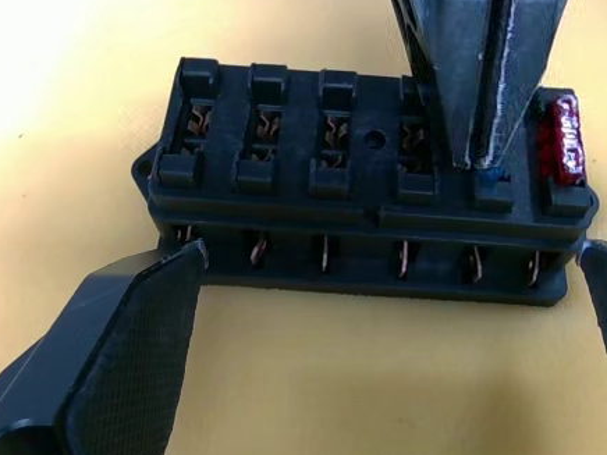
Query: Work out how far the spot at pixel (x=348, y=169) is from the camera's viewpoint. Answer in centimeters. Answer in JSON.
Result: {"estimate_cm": 10.9}
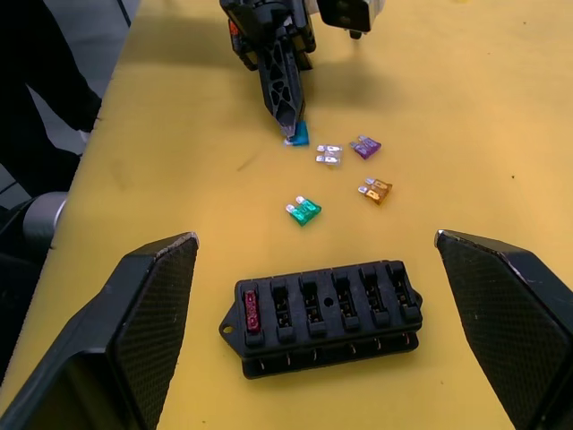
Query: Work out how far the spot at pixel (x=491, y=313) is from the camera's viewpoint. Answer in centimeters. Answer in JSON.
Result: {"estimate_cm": 7.8}
